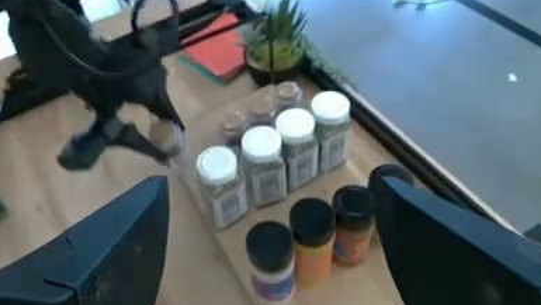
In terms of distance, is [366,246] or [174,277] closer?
[366,246]

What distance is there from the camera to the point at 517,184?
5.247 feet

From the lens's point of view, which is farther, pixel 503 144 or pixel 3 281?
pixel 503 144

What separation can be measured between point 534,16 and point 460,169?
1.023 m

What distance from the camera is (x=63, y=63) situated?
0.349 meters

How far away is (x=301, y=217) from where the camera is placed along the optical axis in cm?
44.8

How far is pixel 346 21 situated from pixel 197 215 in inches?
71.43

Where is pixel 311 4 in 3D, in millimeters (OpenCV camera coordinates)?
(209, -770, 2344)

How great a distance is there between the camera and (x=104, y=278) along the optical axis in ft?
0.215

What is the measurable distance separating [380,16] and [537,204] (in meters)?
1.129

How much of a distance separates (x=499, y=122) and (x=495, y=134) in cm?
6.3

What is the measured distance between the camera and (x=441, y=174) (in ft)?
2.106

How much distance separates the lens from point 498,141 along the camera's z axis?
1.717 meters

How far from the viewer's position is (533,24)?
2.123 metres

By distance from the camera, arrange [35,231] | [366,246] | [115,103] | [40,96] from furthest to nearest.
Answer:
[40,96] > [35,231] > [366,246] > [115,103]

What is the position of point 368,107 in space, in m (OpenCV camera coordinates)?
(0.153, -0.072, 0.730)

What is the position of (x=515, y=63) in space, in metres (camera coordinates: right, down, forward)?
(1.019, -0.375, 1.966)

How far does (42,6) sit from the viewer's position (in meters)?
0.331

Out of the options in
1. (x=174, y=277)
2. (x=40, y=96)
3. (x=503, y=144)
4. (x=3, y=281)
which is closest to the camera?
(x=3, y=281)

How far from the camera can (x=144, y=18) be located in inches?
36.52

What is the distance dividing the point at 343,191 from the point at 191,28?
555mm

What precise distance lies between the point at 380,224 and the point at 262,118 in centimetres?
51.1

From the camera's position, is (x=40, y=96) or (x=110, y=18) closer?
(x=40, y=96)
